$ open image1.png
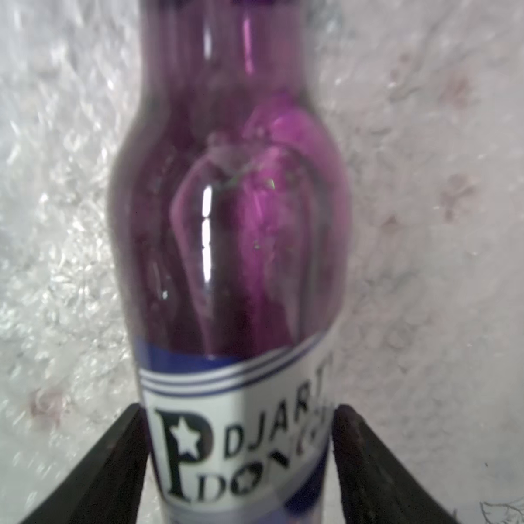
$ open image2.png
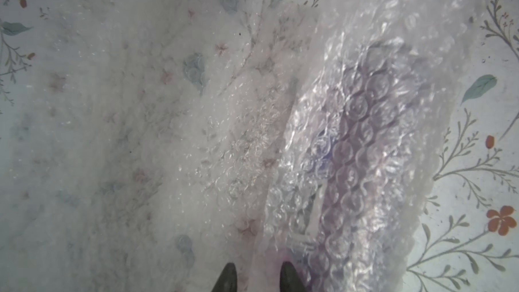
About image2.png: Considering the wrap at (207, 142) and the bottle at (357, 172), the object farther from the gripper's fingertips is the wrap.
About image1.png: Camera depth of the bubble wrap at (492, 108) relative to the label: farther.
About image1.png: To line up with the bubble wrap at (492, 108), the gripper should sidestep right.
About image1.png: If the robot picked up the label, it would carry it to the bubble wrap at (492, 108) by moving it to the right in the frame.
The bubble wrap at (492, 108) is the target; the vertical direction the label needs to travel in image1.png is up.
